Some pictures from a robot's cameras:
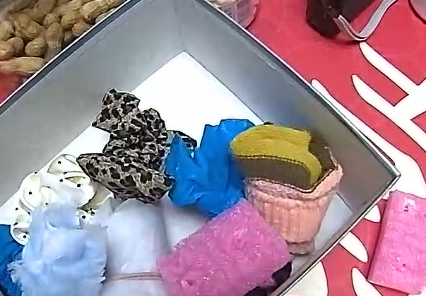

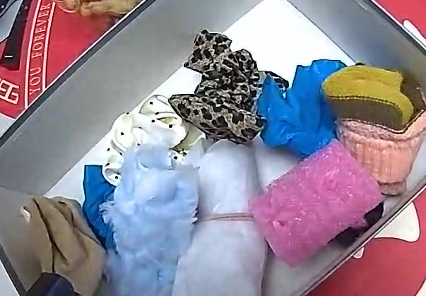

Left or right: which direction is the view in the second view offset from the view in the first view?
Left
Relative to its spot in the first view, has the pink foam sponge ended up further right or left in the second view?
Right
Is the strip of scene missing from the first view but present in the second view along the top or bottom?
Bottom
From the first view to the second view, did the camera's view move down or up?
Down
